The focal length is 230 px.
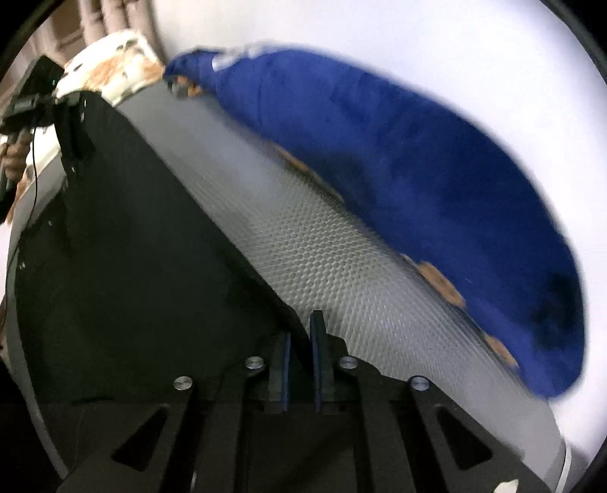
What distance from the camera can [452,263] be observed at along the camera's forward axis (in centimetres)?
13.3

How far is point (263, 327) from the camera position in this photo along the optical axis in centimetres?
15.9

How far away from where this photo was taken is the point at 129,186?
0.202 m

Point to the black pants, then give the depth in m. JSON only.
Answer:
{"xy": [125, 247], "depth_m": 0.172}

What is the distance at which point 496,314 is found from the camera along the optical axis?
0.393 feet

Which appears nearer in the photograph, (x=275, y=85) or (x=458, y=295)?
(x=458, y=295)

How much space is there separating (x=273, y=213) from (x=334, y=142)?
0.284ft

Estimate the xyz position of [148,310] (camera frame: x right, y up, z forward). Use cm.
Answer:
(-12.2, -4.2, 15.4)

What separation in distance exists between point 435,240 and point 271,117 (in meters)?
0.168

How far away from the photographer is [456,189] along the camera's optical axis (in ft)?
0.388

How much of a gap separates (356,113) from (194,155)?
20.1 centimetres

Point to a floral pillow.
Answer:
[110, 65]

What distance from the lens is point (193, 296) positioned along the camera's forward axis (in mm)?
164

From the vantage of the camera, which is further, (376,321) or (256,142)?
(256,142)

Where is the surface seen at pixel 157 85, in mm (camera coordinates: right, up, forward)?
(-340, 404, 357)

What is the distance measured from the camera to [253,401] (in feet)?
0.209

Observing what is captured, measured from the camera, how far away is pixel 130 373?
13.2cm

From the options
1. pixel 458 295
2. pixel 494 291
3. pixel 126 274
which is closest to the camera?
pixel 494 291

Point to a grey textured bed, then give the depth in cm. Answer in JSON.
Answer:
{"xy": [323, 258], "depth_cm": 19.5}

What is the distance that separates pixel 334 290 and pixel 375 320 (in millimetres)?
41
